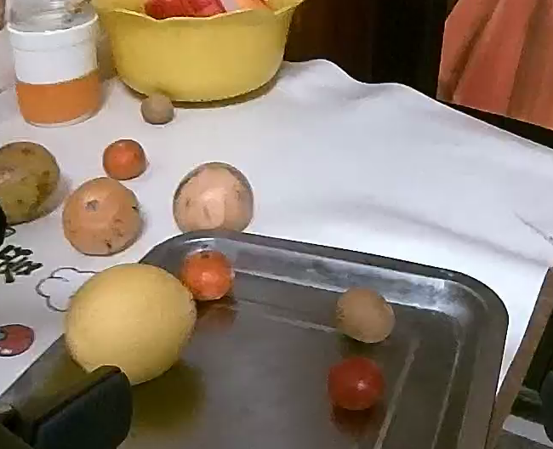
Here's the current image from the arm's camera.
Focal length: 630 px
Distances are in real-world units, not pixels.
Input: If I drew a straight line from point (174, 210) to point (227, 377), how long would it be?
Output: roughly 13.9 cm
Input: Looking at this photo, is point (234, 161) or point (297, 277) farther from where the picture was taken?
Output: point (234, 161)
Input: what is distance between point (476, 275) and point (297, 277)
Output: roughly 10.7 cm
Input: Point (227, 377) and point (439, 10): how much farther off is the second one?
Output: roughly 51.8 cm
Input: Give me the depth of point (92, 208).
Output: roughly 37.0 cm
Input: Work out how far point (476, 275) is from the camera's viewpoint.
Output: roughly 36.7 cm
